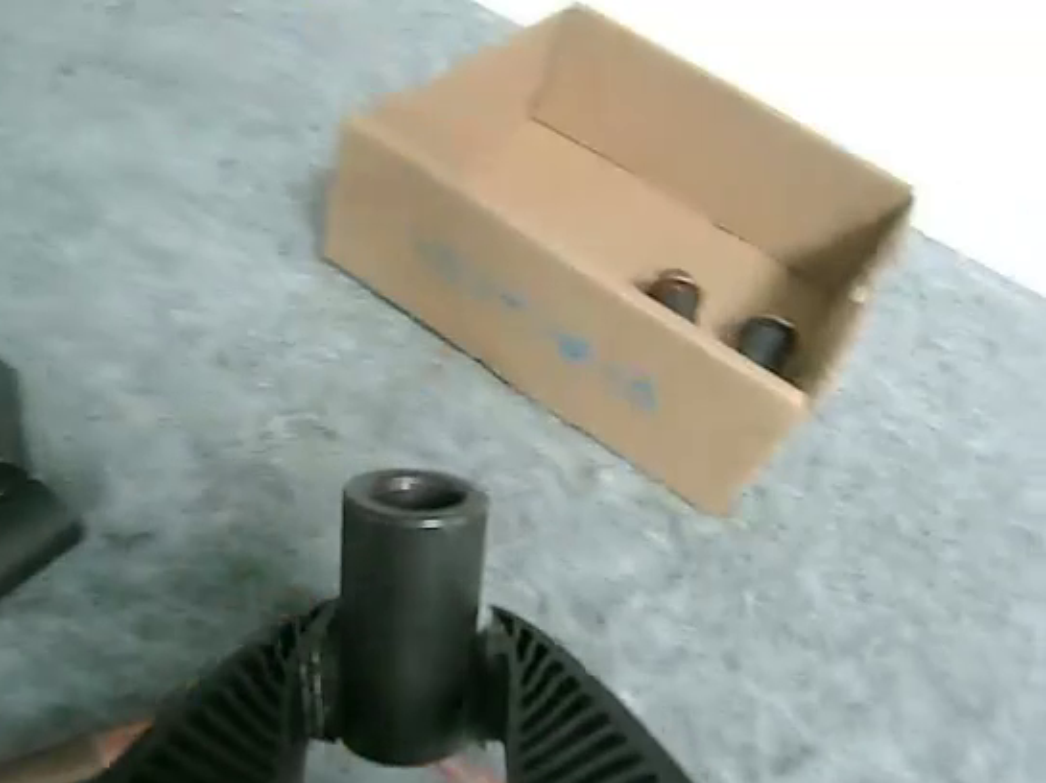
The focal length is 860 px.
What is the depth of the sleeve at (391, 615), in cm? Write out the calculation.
True size ≈ 1.8 cm
Edges: (339, 612), (479, 622)
Apparent size = √((479 - 339)² + (622 - 612)²) = 140 px
Depth = focal length × true size / apparent size = 860 × 1.8 / 140 = 11.1 cm
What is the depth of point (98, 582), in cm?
19.9
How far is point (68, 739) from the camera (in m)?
0.175
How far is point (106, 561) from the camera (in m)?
0.203
